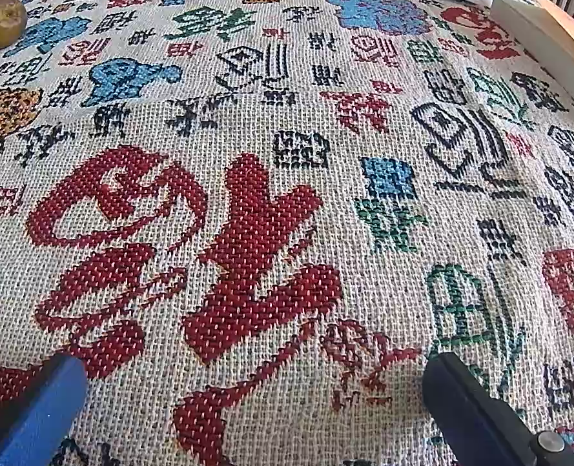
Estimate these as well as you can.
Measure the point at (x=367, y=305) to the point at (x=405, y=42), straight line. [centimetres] 20.0 cm or so.
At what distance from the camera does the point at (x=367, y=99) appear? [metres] It's roughly 0.180 m from the lens.
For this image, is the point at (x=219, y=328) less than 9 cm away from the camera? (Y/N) N.
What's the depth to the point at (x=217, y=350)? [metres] 0.111 m, roughly.
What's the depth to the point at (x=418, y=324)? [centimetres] Close to 11.9 cm.
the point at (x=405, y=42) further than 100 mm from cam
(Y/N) Y.
